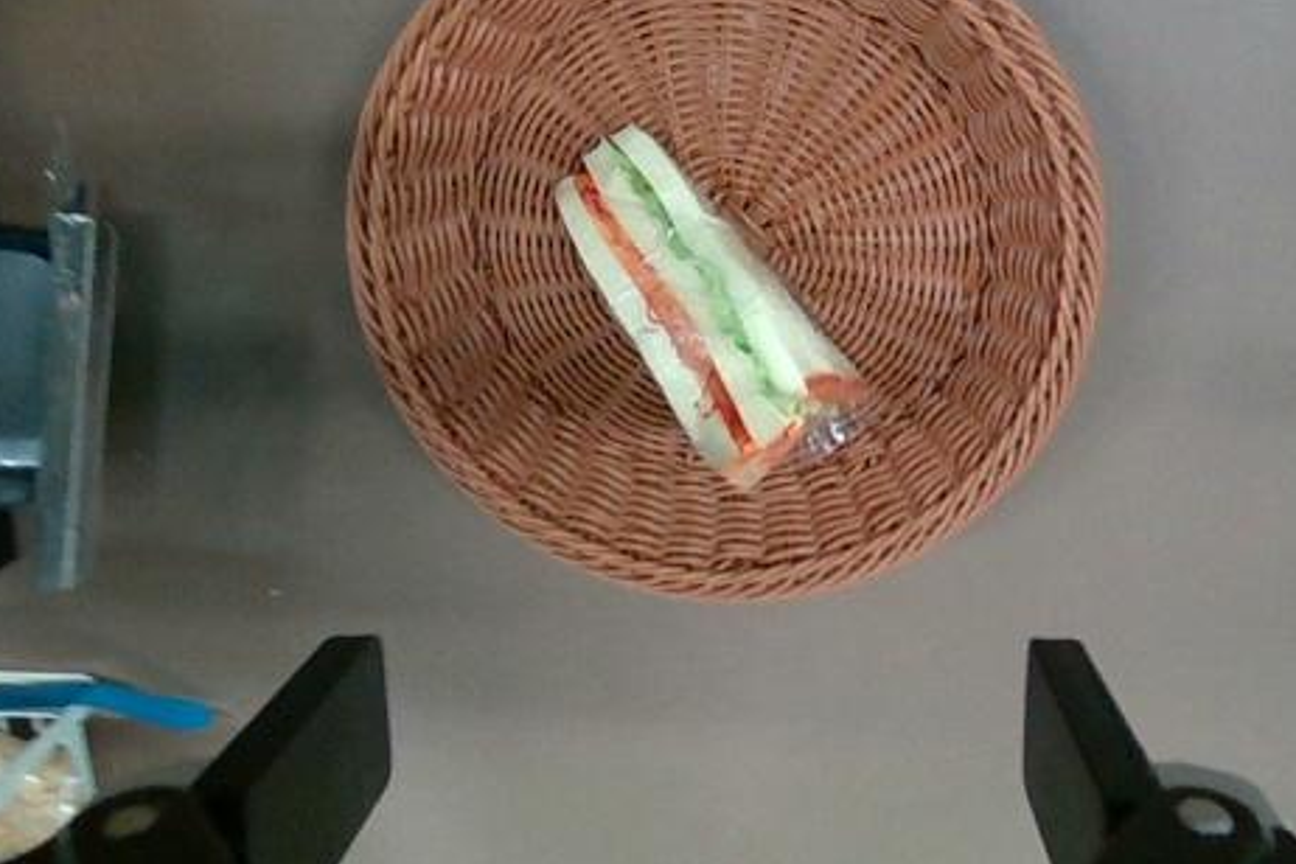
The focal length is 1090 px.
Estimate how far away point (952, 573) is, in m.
0.518
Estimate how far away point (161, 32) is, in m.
0.454
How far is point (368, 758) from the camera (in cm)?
14.4
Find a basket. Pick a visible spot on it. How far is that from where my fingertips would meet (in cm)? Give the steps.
Where the fingertips would meet: at (715, 654), depth ≈ 16.3 cm
Basket: at (817, 51), depth ≈ 43.3 cm
Forward = object depth - fingertip depth = 43.3 - 16.3 = 27.0 cm
Right of the fingertips ≈ 2.1 cm
Down from the fingertips ≈ -15.4 cm
Straight-line distance = sqrt(forward^2 + right^2 + down^2) = sqrt(27.0^2 + 2.1^2 + (-15.4)^2) = 31.2 cm
